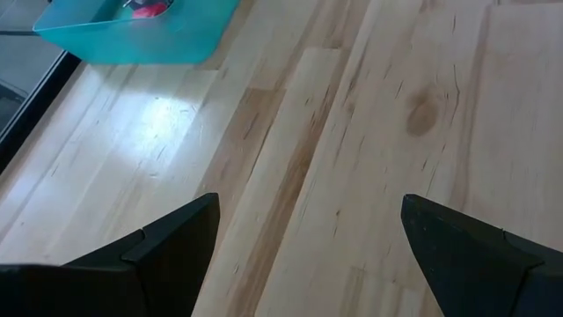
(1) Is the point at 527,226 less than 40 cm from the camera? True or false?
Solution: true
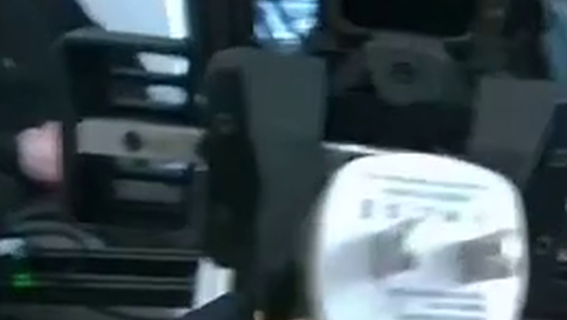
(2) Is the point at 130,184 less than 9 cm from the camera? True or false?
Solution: false
